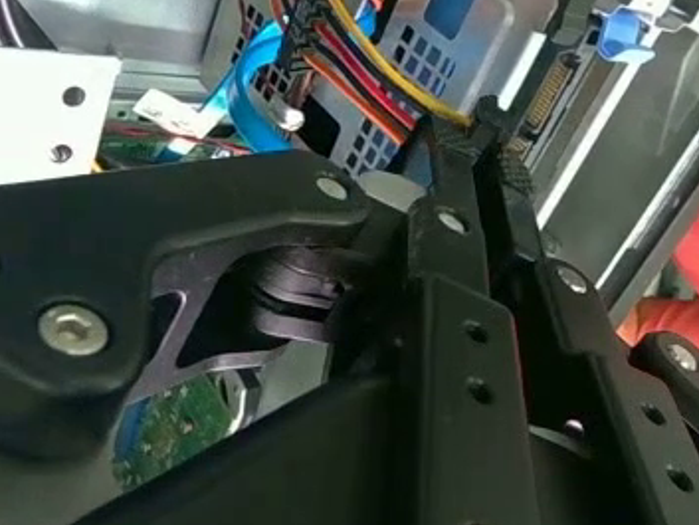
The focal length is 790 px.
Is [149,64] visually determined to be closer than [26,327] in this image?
No

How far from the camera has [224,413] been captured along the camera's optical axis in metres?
0.363

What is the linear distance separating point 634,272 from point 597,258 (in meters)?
0.014

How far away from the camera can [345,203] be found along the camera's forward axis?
0.111m

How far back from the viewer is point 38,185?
8.5 cm

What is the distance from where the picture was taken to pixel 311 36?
175mm

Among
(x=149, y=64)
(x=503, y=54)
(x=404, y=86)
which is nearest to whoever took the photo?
(x=404, y=86)

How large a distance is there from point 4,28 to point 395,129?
7.9 cm

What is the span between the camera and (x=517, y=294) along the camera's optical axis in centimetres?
12.5

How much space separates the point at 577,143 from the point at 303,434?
0.589 feet

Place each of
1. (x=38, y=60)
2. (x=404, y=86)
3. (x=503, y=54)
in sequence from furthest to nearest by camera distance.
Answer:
(x=503, y=54), (x=404, y=86), (x=38, y=60)

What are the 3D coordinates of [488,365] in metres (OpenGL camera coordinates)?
(0.015, -0.011, -0.087)

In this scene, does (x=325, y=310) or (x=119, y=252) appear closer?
(x=119, y=252)

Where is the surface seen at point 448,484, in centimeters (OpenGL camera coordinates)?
(0.9, -1.9, -6.9)

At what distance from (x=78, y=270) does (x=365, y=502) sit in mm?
35

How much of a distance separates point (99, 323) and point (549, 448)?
0.051m

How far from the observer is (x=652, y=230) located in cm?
26.7

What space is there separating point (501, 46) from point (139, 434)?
303 mm

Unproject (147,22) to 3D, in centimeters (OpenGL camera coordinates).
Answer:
(-7.7, 9.2, -30.3)

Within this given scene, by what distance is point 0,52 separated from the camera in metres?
0.108

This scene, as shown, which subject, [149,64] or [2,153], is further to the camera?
[149,64]

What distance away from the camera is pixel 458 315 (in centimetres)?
9.3

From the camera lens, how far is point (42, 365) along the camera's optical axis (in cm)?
6.7
